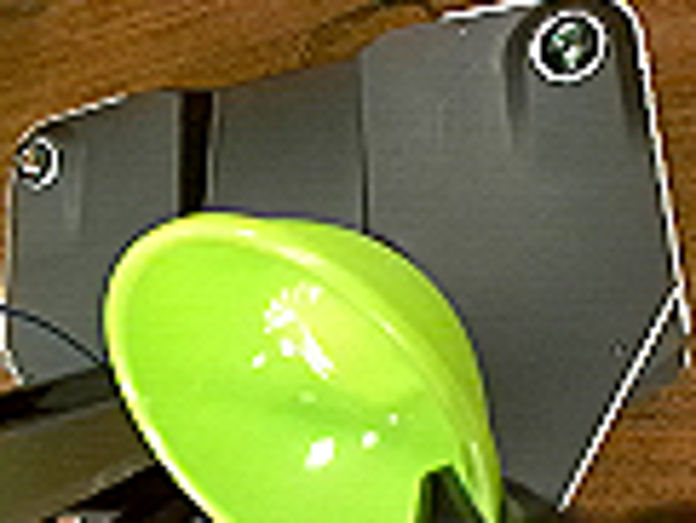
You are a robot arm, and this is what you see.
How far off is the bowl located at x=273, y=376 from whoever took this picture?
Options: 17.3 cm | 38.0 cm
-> 17.3 cm
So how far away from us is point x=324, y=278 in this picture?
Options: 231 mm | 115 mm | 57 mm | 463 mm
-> 115 mm
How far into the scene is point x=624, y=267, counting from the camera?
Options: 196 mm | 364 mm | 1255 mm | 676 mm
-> 364 mm
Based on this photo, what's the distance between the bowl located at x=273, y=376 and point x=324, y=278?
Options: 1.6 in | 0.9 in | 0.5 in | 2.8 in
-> 2.8 in
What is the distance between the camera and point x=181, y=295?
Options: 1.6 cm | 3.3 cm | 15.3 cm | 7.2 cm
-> 15.3 cm
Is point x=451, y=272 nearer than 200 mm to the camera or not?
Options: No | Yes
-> No
